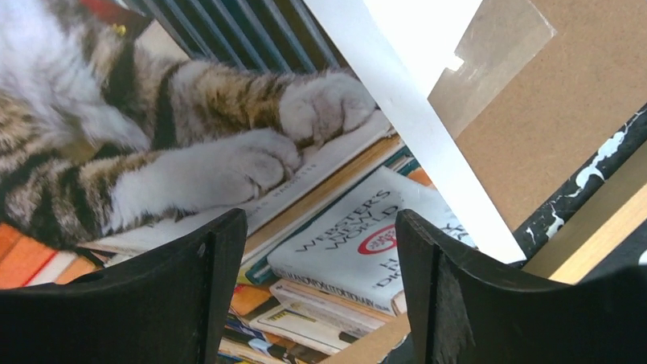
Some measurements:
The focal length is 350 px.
end effector tip to the wood strip seen at (640,186) distance - 138 mm
